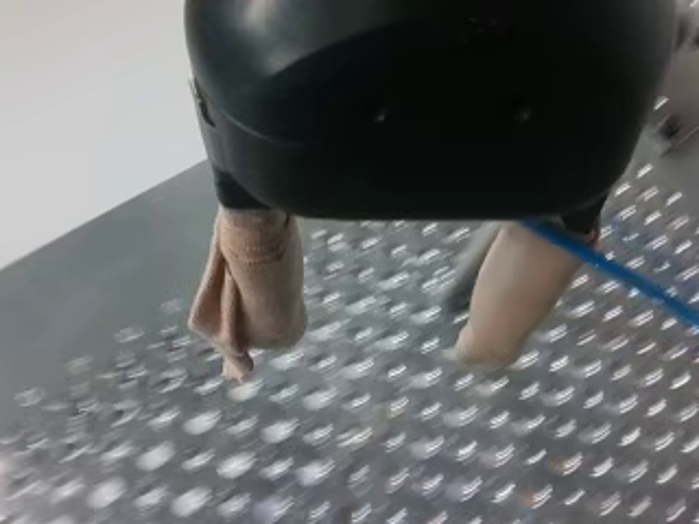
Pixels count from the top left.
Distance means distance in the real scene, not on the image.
**Question:** Measure pixel column 287, row 415 to pixel column 656, row 455, straight line.
**Answer:** About 15.3cm.

**Question:** Tell me the distance from the viewpoint to pixel column 287, row 415.
**Answer:** About 25.1cm.

**Question:** Please tell me the depth of pixel column 628, row 487 as seen from the camera.
**Answer:** About 26.2cm.

**Question:** For this image, determine the depth of pixel column 656, row 455.
**Answer:** About 27.1cm.

**Question:** Which is nearer to us in this shot, pixel column 313, row 439 or pixel column 14, row 121?
**Answer:** Pixel column 313, row 439.

**Question:** distance camera pixel column 461, row 282
**Answer:** About 27.6cm.

